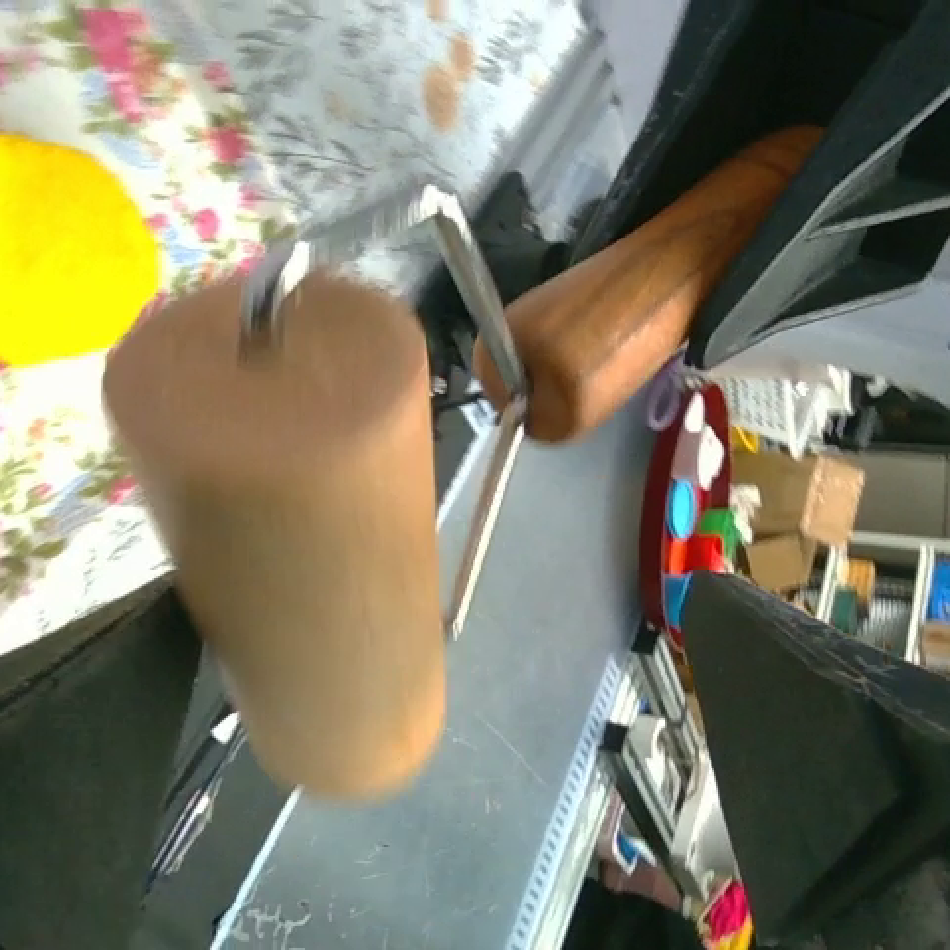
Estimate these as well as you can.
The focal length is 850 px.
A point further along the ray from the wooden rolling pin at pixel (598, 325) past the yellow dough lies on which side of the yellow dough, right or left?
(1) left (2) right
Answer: 1
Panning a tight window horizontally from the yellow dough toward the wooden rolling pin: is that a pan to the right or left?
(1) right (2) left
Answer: 1
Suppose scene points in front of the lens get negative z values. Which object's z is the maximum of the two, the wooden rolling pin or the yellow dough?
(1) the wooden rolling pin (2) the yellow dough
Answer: 1
